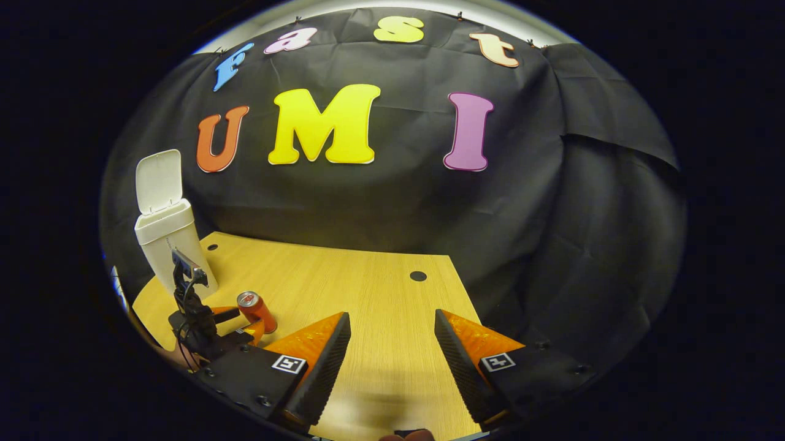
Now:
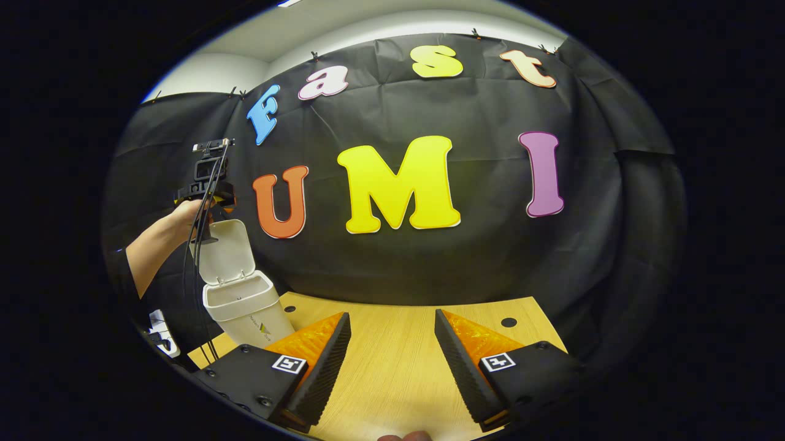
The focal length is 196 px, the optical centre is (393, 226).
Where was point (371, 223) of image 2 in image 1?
[290, 155]
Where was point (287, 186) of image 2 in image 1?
[227, 124]
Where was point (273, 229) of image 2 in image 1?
[206, 163]
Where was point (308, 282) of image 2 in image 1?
[230, 217]
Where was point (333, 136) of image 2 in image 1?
[278, 82]
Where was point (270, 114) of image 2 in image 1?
[234, 65]
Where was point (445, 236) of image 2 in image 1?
[358, 173]
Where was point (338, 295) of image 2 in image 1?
[256, 232]
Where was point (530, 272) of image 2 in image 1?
[444, 228]
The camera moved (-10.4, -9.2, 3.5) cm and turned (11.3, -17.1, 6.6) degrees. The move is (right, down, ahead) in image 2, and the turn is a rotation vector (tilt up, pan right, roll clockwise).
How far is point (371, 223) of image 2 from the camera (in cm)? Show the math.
Same point in image 1: (290, 155)
Lens distortion: too large to triangulate
Depth by eye ≈ 60.9 cm
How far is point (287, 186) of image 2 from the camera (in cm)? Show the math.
Same point in image 1: (227, 124)
Lens distortion: too large to triangulate
Depth by eye ≈ 65.0 cm
